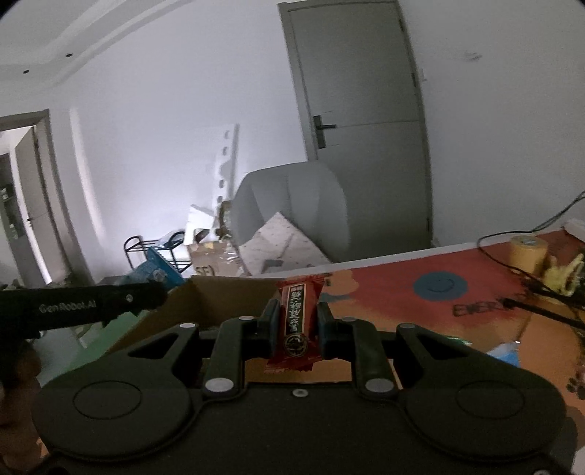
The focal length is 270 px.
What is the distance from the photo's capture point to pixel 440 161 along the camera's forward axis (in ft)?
5.302

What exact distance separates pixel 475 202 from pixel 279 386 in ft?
5.027

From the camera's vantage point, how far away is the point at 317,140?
72.26 inches

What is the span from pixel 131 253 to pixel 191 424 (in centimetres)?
268.3

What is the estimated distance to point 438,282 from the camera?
1.394ft

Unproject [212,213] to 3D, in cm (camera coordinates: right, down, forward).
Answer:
(-62.5, -19.3, 186.5)

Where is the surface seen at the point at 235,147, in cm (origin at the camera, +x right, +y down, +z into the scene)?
(-47.1, -68.1, 187.2)

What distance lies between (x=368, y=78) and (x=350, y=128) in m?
0.409

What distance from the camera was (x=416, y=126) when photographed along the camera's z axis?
68.36 inches

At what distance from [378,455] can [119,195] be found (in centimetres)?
266.7

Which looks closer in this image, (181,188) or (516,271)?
(516,271)

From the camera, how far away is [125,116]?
1.804m

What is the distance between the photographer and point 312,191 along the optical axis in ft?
3.628

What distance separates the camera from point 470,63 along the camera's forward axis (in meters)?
0.891

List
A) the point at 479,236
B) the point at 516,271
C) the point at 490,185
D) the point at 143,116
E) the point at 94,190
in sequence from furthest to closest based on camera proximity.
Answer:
the point at 94,190, the point at 143,116, the point at 479,236, the point at 490,185, the point at 516,271

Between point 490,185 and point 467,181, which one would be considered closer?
point 490,185

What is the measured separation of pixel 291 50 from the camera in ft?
5.246

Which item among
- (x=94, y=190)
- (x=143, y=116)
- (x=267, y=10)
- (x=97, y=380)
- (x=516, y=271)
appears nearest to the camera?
(x=97, y=380)

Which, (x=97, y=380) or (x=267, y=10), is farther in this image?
(x=267, y=10)

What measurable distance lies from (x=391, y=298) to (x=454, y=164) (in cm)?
138.0

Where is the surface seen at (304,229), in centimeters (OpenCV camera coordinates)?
(1.7, -4.9, 113.6)

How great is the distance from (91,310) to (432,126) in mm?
1981

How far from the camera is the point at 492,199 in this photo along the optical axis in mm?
1056
